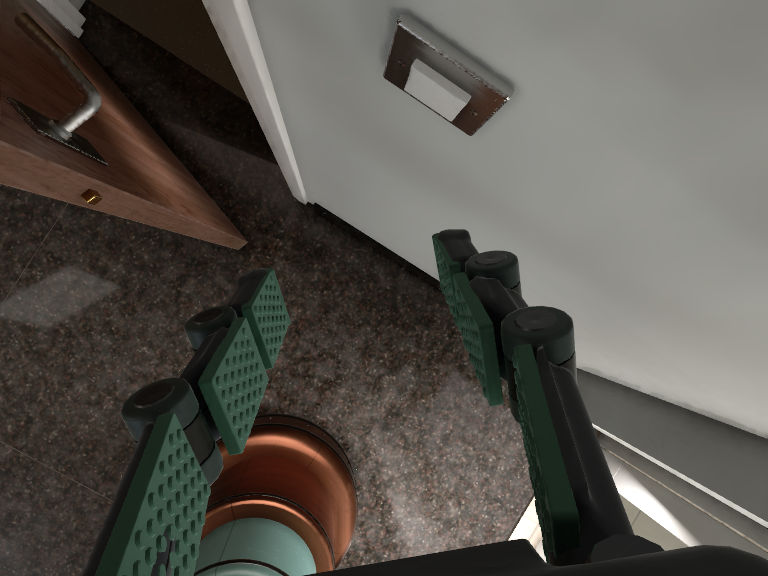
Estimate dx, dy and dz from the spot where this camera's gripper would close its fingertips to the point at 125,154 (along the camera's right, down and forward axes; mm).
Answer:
(-413, -223, 630)

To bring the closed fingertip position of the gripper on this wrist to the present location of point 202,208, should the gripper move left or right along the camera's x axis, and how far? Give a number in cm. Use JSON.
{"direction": "left", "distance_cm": 41.9}

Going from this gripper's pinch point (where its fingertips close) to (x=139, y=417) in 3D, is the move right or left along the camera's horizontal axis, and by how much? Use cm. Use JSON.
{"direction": "left", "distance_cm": 4.5}

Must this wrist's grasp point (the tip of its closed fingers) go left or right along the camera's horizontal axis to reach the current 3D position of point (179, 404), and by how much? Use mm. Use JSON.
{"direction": "left", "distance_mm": 38}

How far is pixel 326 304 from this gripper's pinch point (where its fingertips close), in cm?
142.2

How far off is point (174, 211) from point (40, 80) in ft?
0.806

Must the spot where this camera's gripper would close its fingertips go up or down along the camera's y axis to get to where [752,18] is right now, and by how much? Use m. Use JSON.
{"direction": "up", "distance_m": 0.105}

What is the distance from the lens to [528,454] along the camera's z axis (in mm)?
92

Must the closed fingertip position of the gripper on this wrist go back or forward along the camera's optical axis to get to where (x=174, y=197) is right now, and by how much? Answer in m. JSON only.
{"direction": "forward", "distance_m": 0.748}

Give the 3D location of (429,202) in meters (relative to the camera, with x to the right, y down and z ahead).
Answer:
(0.065, -0.123, 0.703)

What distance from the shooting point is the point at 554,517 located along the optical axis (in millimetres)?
67

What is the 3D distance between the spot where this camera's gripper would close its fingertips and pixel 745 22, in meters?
0.180

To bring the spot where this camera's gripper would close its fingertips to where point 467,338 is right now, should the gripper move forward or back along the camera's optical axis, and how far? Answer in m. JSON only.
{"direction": "back", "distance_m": 0.028}

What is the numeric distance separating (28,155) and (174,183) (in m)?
0.655

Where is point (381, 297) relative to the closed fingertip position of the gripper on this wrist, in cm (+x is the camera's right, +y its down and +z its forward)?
(0.1, 2.6, 142.9)

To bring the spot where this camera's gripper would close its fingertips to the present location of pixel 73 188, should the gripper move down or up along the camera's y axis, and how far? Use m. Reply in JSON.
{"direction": "up", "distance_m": 0.111}

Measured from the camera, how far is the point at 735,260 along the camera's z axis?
35.5cm

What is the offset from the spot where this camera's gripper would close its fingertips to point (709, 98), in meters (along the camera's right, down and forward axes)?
(0.161, -0.094, 0.059)

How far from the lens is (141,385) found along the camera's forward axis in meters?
1.524

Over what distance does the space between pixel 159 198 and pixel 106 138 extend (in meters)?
0.116
